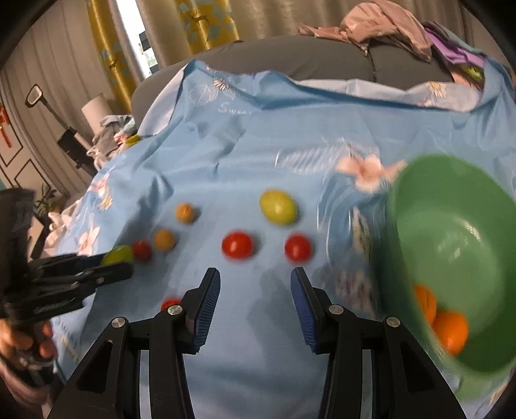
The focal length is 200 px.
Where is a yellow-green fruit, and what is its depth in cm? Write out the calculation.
Pixel: (278, 207)
Edge pixels: (260, 207), (296, 207)
Apparent span = 296 - 260 = 36 px
Real span ~ 3.9 cm
Distance from the camera = focal length * real span / apparent span = 200 * 3.9 / 36 = 21.7 cm
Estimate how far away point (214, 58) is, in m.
0.401
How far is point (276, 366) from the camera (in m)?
0.125
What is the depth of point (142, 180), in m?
0.299
